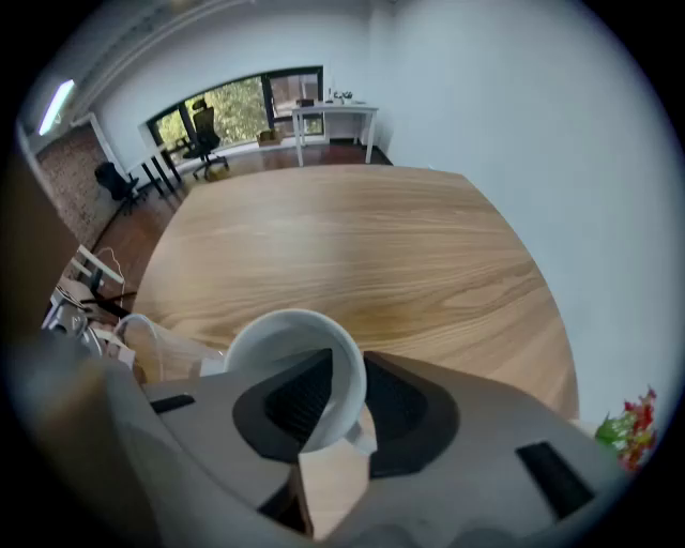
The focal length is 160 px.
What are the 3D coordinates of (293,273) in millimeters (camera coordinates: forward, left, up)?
(187, 62, -1)

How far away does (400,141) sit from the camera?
1.511 meters

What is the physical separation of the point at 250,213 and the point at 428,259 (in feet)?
0.960

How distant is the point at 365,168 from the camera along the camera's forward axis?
0.352 meters

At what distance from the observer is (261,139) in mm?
2432

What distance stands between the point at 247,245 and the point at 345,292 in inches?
6.06

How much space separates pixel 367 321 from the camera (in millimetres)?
162

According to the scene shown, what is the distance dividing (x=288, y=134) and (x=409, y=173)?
144.11 inches

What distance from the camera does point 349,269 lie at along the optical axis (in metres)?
0.195

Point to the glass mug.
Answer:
(162,346)

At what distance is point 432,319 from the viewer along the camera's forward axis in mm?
166

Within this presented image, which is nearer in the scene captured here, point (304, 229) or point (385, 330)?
point (385, 330)

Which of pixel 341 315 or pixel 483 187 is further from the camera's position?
pixel 483 187

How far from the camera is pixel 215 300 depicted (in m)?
0.161

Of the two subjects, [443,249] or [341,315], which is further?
[443,249]

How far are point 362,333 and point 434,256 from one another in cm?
15.2

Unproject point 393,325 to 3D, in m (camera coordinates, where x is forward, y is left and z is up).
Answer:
(0.161, -0.050, -0.056)

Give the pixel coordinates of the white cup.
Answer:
(287, 352)

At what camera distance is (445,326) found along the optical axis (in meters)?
0.161
